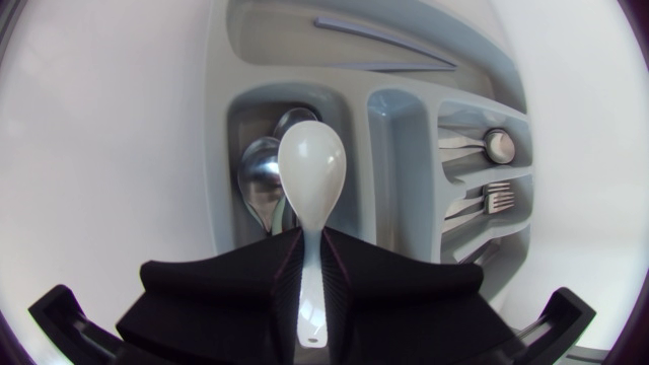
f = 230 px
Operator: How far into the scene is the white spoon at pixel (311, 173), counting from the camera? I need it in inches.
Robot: 3.8
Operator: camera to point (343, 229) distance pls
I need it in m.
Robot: 0.115
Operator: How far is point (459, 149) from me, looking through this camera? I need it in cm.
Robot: 19.8
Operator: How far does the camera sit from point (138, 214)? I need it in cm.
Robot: 10.0
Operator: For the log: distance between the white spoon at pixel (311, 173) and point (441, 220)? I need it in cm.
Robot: 8.7
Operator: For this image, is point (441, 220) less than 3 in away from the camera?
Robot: no
